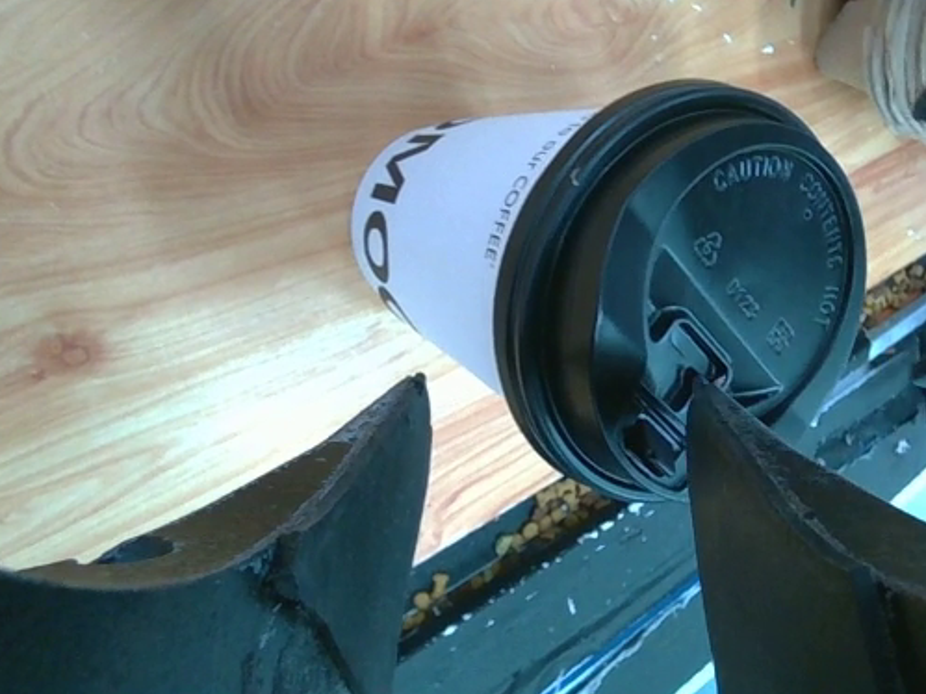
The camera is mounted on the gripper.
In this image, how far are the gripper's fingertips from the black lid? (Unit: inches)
1.4 inches
